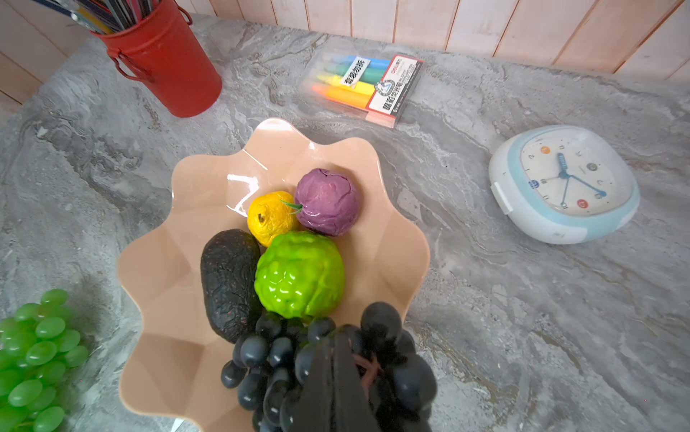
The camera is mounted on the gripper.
- Explaining to a person looking back at the camera: is the purple ball on their right or left relative to the white clock?
- Right.
- Copying the photo's arrangement of the white clock and the avocado onto a shelf, which side would the white clock occupy, left or right?
- Right.
